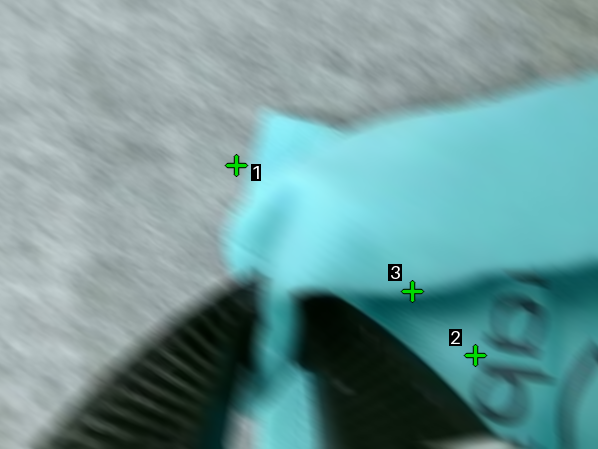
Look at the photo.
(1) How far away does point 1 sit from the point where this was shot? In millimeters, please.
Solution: about 142 mm
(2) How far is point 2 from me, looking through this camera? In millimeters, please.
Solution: about 131 mm
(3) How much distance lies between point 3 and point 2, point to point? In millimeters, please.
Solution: about 22 mm
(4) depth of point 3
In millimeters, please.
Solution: about 125 mm
